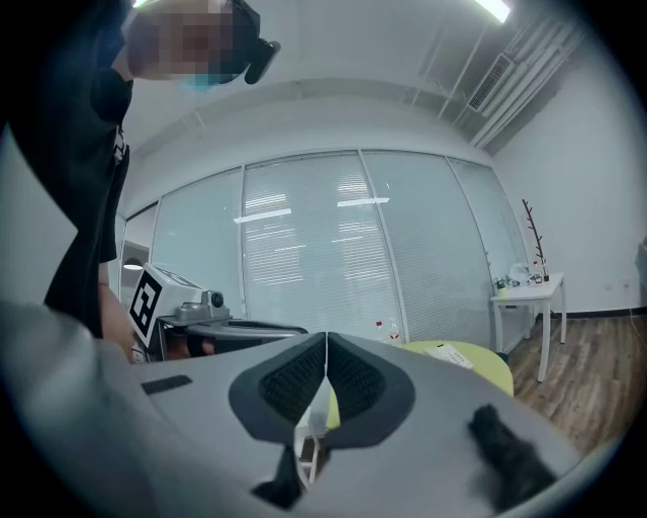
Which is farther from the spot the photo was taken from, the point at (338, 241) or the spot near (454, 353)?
the point at (338, 241)
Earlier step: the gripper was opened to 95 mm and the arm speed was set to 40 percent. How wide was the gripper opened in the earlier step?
The gripper was opened to 95 mm.
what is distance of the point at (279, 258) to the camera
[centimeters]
107.7 centimeters
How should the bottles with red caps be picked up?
Grip them gently around the middle and keep them upright so they don't tip or get crushed.
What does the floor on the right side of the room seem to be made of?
Wood or wood-look planks
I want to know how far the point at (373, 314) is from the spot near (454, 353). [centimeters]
57.3 centimeters
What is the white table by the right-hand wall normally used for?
Holding things on top
